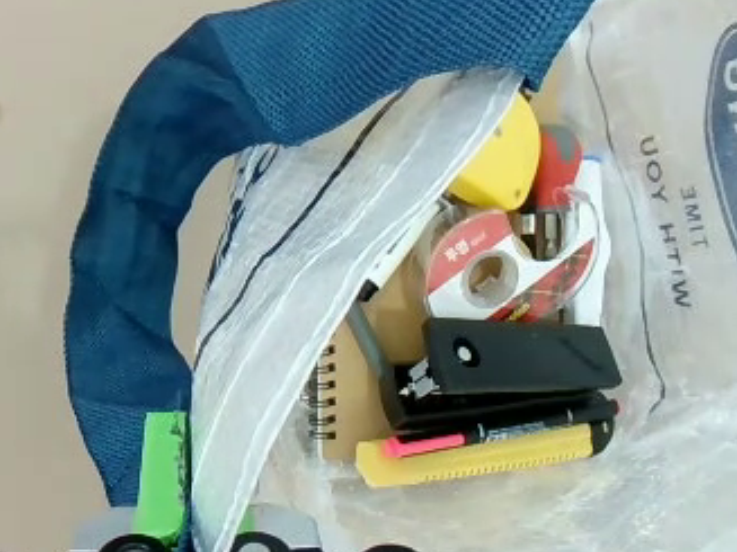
Kindly provide the distance between point (722, 10) and point (429, 287). I need it in centimeters.
Answer:
17.4
Kindly provide the distance between point (492, 548) and point (32, 544). I need it in centimeters.
Answer:
22.3
Kindly provide the distance between point (485, 237) and point (551, 134). I need it in centimeters.
Answer:
6.6
point (722, 10) further from lens than point (429, 287)
Answer:
No
What's the distance to point (485, 237) from the camera position in centimeters?
Answer:
35.7
How far does point (492, 548) lie from the point of view of this shot in centimeters?
Answer:
36.6
Estimate depth: point (442, 485). I need it in centimeters.
Answer:
38.7
